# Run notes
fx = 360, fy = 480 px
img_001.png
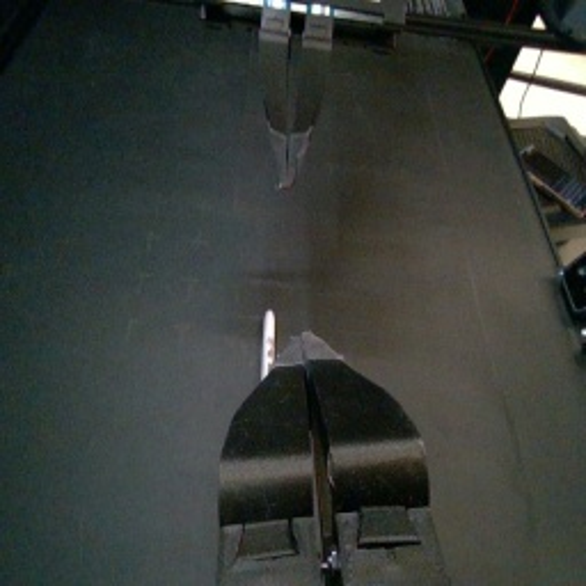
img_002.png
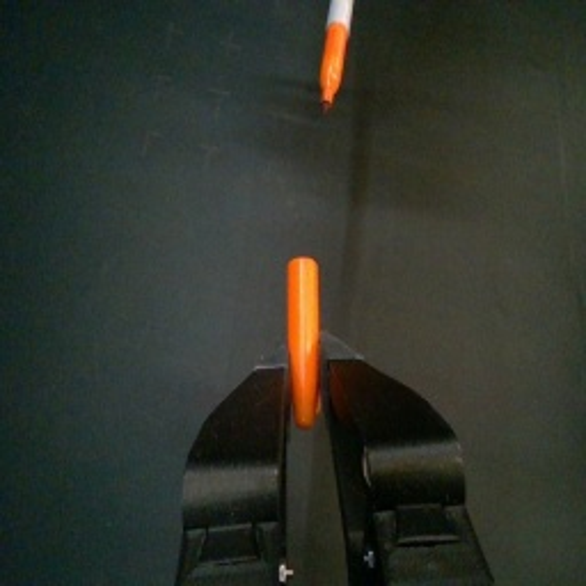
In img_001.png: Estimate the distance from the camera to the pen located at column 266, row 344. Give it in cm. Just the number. 33.5
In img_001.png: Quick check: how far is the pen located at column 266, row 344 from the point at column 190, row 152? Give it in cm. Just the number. 22.6
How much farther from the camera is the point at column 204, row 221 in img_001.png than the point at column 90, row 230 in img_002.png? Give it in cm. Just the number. 13.6
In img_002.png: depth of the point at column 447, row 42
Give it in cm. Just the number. 33.4
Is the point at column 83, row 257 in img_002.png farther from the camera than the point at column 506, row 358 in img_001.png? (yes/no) no
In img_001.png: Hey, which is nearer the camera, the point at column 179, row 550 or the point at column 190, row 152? point at column 179, row 550
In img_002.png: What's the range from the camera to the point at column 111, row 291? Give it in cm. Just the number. 25.9
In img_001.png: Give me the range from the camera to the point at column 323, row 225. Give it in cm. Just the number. 41.4
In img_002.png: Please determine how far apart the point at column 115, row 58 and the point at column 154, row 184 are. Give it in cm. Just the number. 9.7
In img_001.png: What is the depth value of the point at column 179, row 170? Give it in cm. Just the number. 43.2
